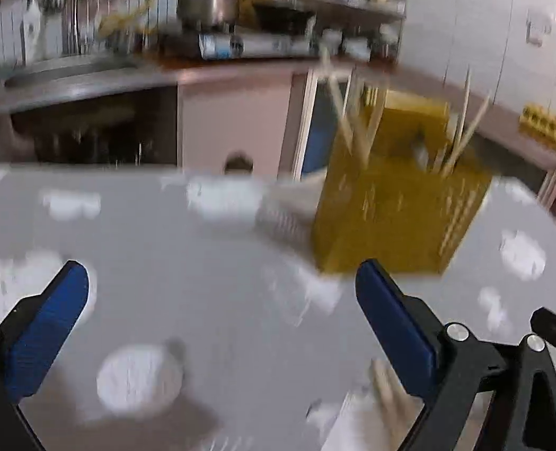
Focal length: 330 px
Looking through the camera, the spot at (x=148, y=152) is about 1177 millimetres away.
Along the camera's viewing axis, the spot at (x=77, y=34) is 912 millimetres out.
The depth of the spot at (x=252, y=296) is 284 millimetres.
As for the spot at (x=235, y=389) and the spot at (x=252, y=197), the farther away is the spot at (x=252, y=197).
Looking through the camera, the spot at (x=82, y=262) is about 265 millimetres away.
